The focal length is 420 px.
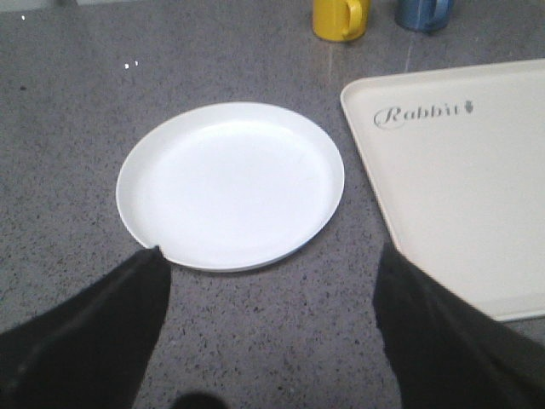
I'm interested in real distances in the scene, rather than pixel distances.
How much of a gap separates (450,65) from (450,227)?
229mm

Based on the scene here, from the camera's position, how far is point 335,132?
39.7 cm

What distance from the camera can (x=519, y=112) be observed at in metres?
0.396

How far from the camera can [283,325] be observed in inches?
10.66

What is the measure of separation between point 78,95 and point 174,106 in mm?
109

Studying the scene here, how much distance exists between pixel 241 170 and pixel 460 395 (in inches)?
11.98

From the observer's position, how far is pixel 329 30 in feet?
1.640

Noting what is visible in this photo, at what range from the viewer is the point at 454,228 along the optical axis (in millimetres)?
312

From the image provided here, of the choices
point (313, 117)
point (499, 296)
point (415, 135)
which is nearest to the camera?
point (499, 296)

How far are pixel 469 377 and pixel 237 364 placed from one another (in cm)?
20.6

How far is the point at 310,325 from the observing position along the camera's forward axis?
27.0cm

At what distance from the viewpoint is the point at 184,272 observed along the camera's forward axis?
302 mm

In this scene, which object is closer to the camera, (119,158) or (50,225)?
(50,225)

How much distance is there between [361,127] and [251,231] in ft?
0.507

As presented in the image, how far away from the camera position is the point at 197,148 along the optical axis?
0.389 m

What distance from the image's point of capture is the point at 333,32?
499 millimetres

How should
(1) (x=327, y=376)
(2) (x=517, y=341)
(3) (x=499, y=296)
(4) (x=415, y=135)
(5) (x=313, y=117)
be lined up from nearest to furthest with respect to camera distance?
(2) (x=517, y=341) → (1) (x=327, y=376) → (3) (x=499, y=296) → (4) (x=415, y=135) → (5) (x=313, y=117)

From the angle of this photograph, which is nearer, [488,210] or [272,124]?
[488,210]

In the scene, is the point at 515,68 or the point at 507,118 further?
the point at 515,68

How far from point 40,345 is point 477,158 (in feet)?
1.189

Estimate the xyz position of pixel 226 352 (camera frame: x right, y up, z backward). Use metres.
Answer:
(-0.029, -0.104, -0.261)

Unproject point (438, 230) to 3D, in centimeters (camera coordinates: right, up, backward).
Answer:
(12.3, -3.3, -31.2)

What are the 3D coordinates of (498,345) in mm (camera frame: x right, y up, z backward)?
(38, -27, -71)
